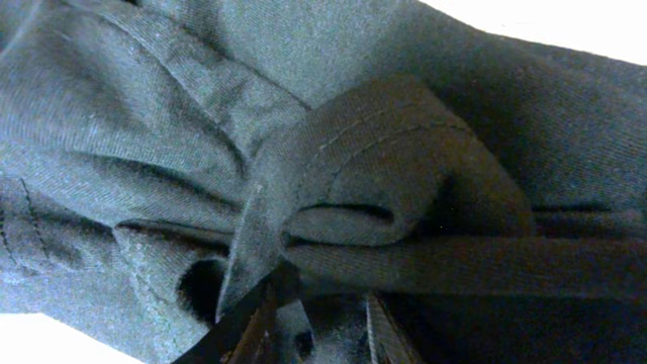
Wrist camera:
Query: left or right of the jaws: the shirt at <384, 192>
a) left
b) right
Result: b
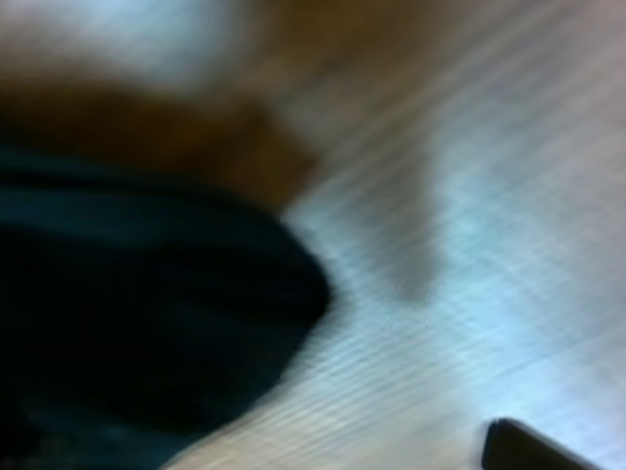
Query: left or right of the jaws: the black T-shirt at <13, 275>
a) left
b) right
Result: a
